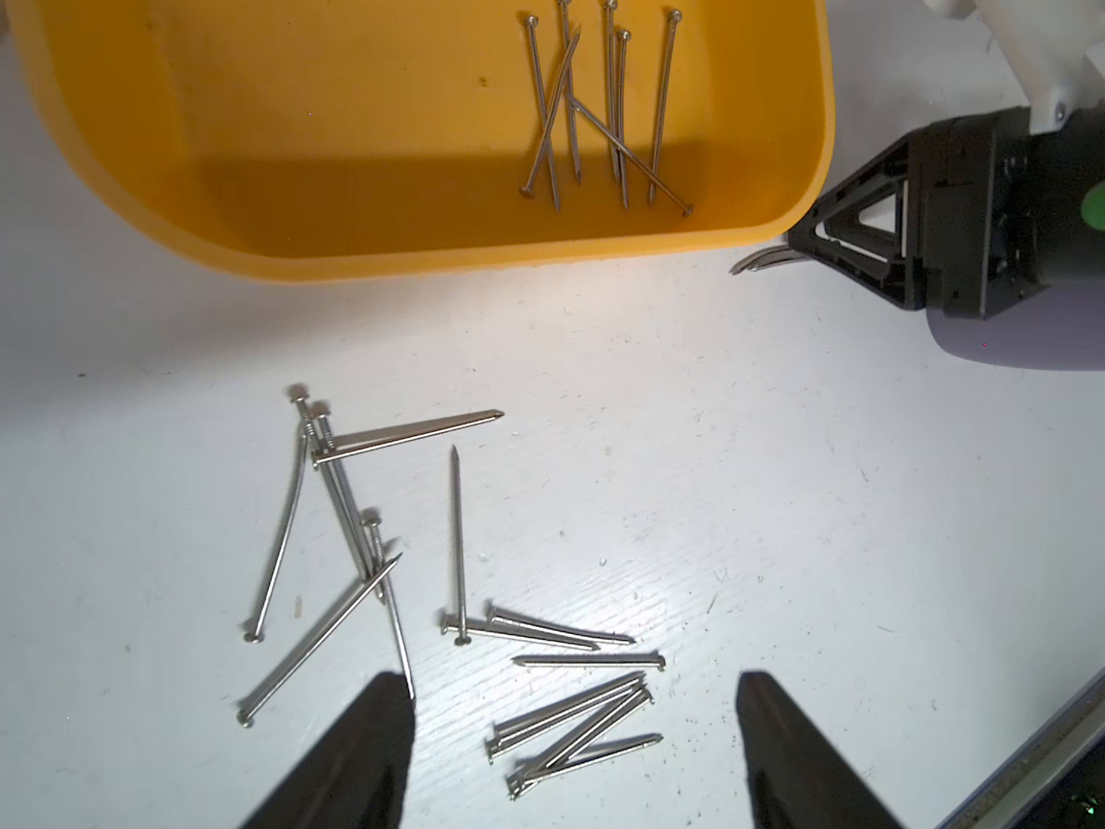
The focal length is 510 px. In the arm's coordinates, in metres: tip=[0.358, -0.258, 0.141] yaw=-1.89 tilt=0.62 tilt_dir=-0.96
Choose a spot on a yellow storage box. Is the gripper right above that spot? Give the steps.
Yellow storage box: at (333, 119)
Spot straight below the gripper: (462, 541)
Offset right in the image ≈ -0.049 m
Offset up in the image ≈ 0.152 m
Image right, in the arm's axes = (cos(yaw), sin(yaw)) = (cos(-1.89), sin(-1.89)) = (-0.314, -0.949)
Image up, in the arm's axes = (-sin(yaw), cos(yaw)) = (0.949, -0.314)
Move = offset right × image right + offset up × image up = -0.049 × (-0.314, -0.949) + 0.152 × (0.949, -0.314) = (0.160, -0.001) m
Goal = tip + move = (0.358, -0.258) + (0.160, -0.001) = (0.518, -0.259) m
Length of the move = √(0.160² + (-0.001)²) = 0.160 m
Lined up (within 0.02 m)? 0.160 ≥ 0.02, so no
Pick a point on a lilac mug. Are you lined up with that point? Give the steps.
Lilac mug: at (1041, 348)
Spot straight below the gripper: (462, 541)
Offset right in the image ≈ 0.288 m
Offset up in the image ≈ 0.081 m
Image right, in the arm's axes = (cos(yaw), sin(yaw)) = (cos(-1.89), sin(-1.89)) = (-0.314, -0.949)
Image up, in the arm's axes = (-sin(yaw), cos(yaw)) = (0.949, -0.314)
Move = offset right × image right + offset up × image up = 0.288 × (-0.314, -0.949) + 0.081 × (0.949, -0.314) = (-0.014, -0.299) m
Goal = tip + move = (0.358, -0.258) + (-0.014, -0.299) = (0.344, -0.557) m
Length of the move = √((-0.014)² + (-0.299)²) = 0.299 m
Lined up (within 0.02 m)? 0.299 ≥ 0.02, so no
